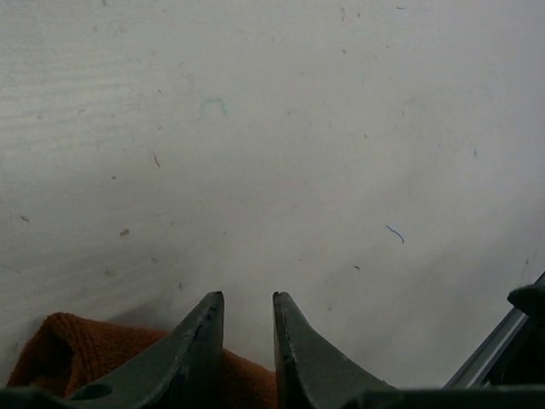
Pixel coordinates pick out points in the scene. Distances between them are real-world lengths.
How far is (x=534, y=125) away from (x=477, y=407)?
1.682ft

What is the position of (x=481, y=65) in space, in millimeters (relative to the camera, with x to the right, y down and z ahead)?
(176, -117, 370)

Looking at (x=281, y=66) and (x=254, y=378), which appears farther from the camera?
(x=281, y=66)

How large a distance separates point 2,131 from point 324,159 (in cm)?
14.7

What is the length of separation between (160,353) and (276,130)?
137 millimetres

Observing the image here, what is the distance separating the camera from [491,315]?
15.20 inches

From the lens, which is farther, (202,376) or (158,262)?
(158,262)

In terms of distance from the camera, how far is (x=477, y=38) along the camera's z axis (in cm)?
36.2

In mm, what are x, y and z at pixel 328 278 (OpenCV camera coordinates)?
(30, 40, 233)

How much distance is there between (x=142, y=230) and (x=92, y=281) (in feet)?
0.083

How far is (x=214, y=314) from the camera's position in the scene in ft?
0.420

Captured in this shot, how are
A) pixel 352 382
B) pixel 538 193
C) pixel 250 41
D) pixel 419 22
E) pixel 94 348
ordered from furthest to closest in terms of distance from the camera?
pixel 538 193 > pixel 419 22 > pixel 250 41 > pixel 94 348 > pixel 352 382

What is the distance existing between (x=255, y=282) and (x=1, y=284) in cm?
10.1

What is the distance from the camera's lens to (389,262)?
27.3 cm

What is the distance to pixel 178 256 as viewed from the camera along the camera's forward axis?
0.561ft

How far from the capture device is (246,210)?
19.5 centimetres

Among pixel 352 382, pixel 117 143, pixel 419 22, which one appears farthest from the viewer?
pixel 419 22

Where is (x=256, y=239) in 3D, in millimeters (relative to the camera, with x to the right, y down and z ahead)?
(-7, 16, 199)

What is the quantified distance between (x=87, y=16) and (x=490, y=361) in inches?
15.44

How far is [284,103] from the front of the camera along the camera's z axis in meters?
0.212

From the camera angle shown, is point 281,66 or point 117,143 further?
point 281,66

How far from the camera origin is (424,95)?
0.303 metres

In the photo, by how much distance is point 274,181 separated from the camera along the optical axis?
206 mm
